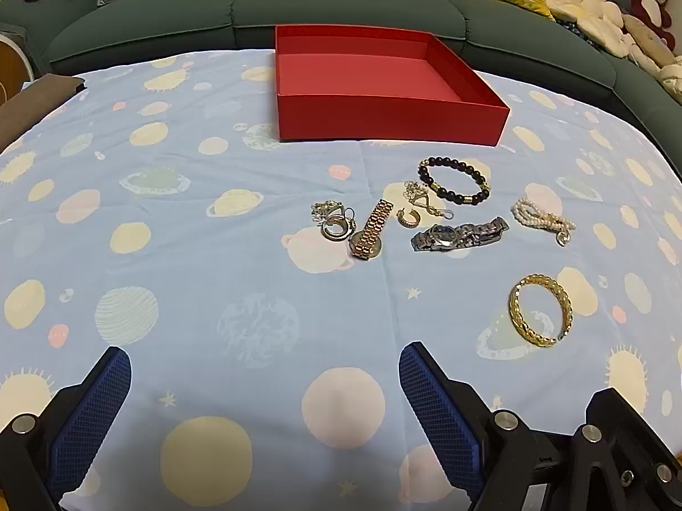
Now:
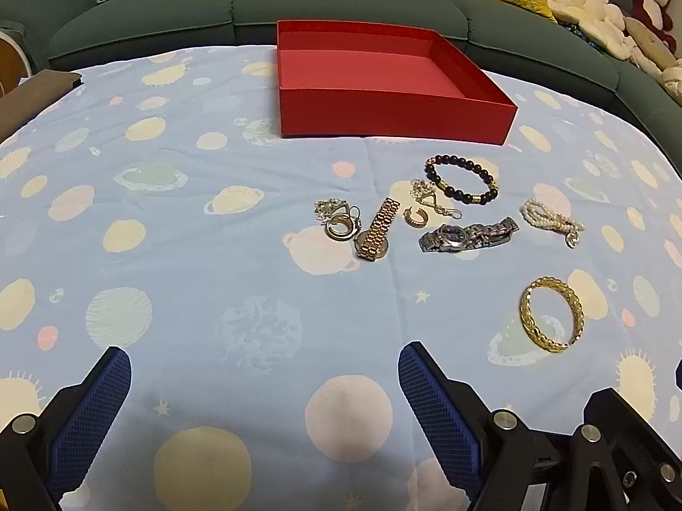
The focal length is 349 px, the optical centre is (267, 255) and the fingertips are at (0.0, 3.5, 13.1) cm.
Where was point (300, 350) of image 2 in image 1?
[297, 344]
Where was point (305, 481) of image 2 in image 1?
[302, 467]
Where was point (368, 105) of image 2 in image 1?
[363, 109]
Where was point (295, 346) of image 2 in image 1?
[292, 339]
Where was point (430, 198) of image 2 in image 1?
[422, 199]
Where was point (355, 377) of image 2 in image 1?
[349, 369]
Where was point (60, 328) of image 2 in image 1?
[71, 326]
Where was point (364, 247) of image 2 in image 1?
[358, 246]
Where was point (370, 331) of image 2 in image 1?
[363, 326]
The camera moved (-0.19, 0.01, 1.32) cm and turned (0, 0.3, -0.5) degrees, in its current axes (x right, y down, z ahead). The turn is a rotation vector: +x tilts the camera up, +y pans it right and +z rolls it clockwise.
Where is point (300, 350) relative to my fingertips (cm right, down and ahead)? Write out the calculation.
Match in image 1: (297, 344)
Lens distortion: small
With the camera's turn undone = (297, 344) rotated by (0, -0.3, 0.5) degrees = (294, 344)
Parallax in x = 294 - 300 = -6 px, too small to triangulate
Depth: about 18.8 cm
Right of the camera: about 1.8 cm
Down from the camera: about 5.3 cm
From the fingertips = (right, down, depth) - fingertips = (1.8, 5.3, 18.8) - (0.0, 3.5, 13.1) = (1.8, 1.8, 5.7) cm
Between the fingers? no
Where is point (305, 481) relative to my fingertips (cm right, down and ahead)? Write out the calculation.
Match in image 1: (302, 467)
Lens distortion: too large to triangulate
Depth: about 14.5 cm
Right of the camera: about 1.9 cm
Down from the camera: about 11.1 cm
From the fingertips = (right, down, depth) - fingertips = (1.9, 11.1, 14.5) - (0.0, 3.5, 13.1) = (1.9, 7.6, 1.4) cm
Between the fingers? no
